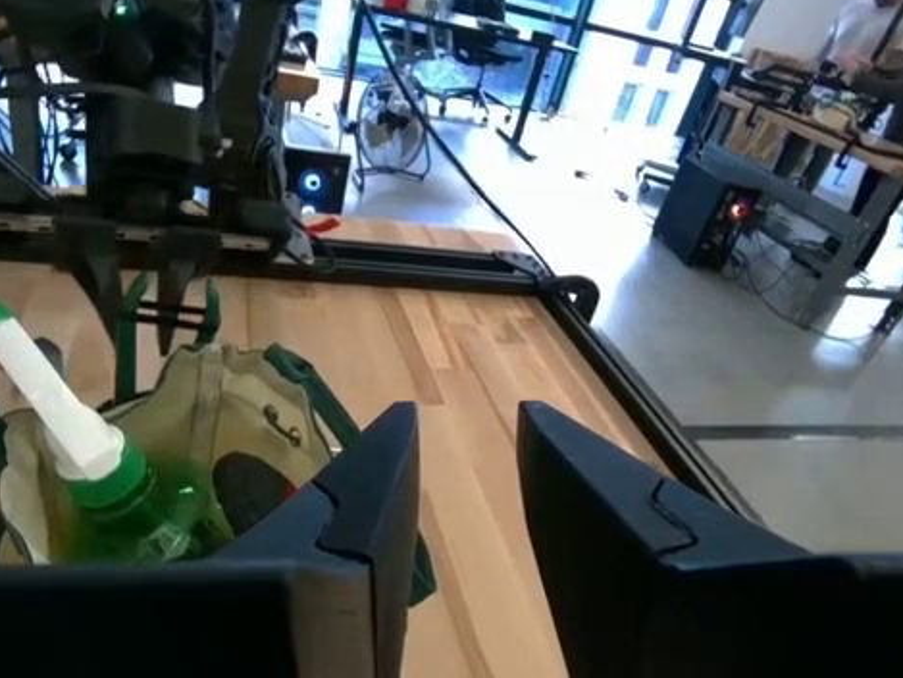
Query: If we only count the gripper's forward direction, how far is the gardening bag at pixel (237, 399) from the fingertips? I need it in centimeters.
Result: 16.2
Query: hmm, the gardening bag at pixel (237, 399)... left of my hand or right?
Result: left
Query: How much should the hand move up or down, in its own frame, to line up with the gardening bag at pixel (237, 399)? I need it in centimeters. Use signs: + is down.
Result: 7.6
